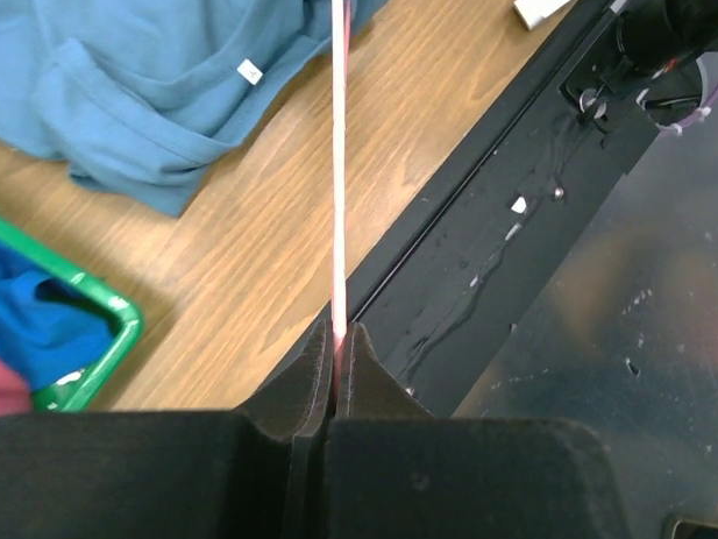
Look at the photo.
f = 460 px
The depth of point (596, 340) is 46 centimeters.
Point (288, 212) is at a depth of 38 centimeters.
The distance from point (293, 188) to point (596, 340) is 33 centimeters.
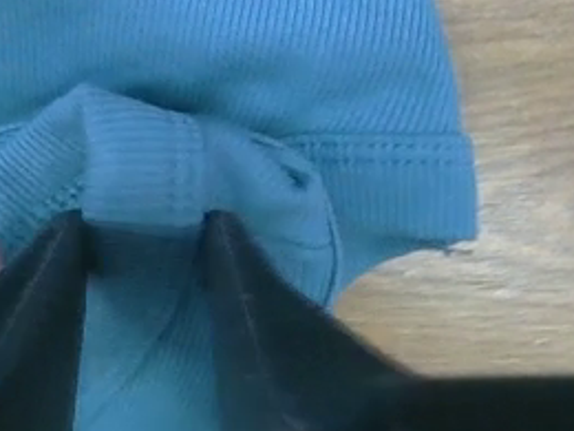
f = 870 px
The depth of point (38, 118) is 16 centimeters.
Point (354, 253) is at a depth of 18 centimeters.
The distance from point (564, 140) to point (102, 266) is 10 centimeters.
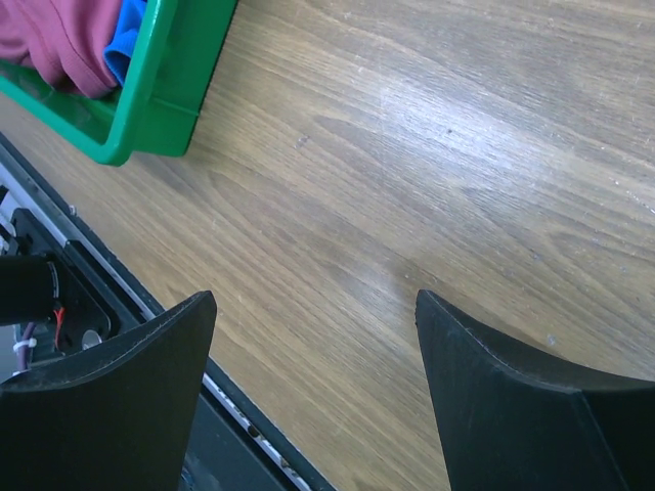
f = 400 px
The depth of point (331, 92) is 24 centimeters.
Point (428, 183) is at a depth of 21 centimeters.
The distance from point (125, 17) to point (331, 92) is 15 centimeters.
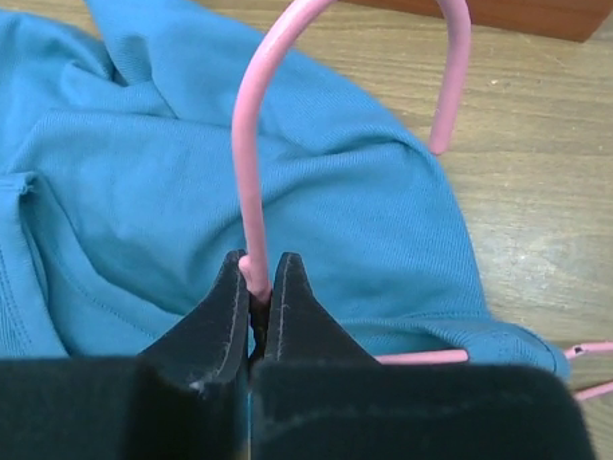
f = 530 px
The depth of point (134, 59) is 29 centimeters.
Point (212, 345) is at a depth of 8 centimeters.
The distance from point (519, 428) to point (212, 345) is 6 centimeters.
